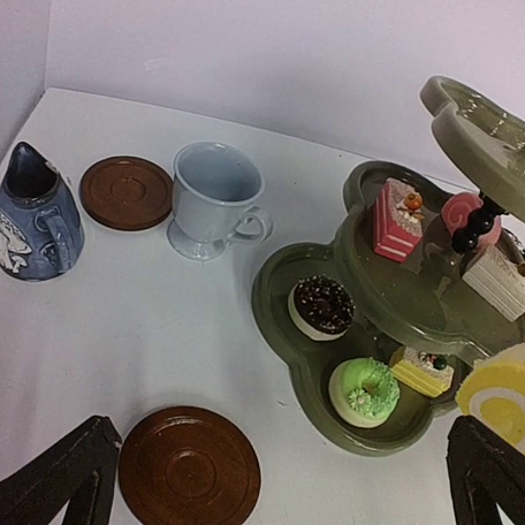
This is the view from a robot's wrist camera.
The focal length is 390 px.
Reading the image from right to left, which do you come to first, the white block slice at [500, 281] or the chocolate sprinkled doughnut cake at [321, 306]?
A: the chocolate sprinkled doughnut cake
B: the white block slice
B

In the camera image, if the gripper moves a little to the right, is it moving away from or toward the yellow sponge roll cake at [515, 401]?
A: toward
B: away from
A

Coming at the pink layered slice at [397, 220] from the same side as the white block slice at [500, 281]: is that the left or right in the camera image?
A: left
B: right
B

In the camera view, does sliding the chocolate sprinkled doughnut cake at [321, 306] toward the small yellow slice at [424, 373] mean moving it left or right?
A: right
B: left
A

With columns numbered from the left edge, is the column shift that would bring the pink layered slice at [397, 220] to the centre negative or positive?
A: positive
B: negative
B

